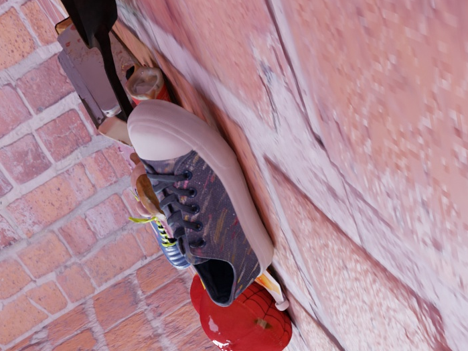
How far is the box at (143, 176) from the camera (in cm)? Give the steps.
Edge pixels: (142, 134), (169, 237)
Actual size across the view ≈ 17.4 cm
Size in pixels = √((169 − 142)² + (237 − 134)²) = 106 px
Focal length ≈ 610 px
Distance = focal length × actual size / size in pixels = 610 × 17.4 / 106 = 100.1 cm
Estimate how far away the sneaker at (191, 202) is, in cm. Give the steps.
Edge pixels: (149, 99), (235, 299)
Actual size across the view ≈ 20.4 cm
Size in pixels = √((235 − 149)² + (299 − 99)²) = 218 px
Distance = focal length × actual size / size in pixels = 610 × 20.4 / 218 = 57.1 cm
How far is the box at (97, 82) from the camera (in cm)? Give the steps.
Edge pixels: (61, 21), (132, 145)
Actual size across the view ≈ 20.5 cm
Size in pixels = √((132 − 61)² + (145 − 21)²) = 143 px
Distance = focal length × actual size / size in pixels = 610 × 20.5 / 143 = 87.4 cm
